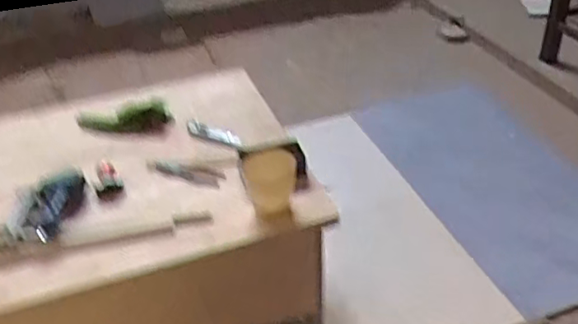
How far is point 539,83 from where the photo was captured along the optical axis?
92.15 inches

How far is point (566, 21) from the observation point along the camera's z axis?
2296 mm

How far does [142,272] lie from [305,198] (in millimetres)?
441

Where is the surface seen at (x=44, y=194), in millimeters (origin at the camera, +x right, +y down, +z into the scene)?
(-643, 86, 1590)

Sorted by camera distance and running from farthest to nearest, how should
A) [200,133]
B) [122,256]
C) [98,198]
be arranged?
[200,133] → [98,198] → [122,256]

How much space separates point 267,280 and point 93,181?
528mm

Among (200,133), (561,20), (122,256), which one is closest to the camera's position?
(122,256)

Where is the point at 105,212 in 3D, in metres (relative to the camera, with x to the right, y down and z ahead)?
(-0.481, 0.133, 1.585)

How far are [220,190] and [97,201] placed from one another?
12.83 inches

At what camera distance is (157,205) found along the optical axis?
1.59m

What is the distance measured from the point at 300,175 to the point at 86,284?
1.931ft

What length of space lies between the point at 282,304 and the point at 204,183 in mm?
383

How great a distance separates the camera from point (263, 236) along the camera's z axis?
1.46 m

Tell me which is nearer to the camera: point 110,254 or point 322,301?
point 110,254

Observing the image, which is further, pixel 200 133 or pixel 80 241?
pixel 200 133

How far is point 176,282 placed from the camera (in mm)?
1502

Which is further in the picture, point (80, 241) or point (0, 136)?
point (0, 136)

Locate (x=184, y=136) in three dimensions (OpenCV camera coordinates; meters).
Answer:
(-0.307, -0.074, 1.769)

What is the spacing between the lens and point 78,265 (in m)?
1.44

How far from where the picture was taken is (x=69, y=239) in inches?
56.08

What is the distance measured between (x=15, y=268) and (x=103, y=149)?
1.306 ft

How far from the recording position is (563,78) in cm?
237.4

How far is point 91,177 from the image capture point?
5.242 ft
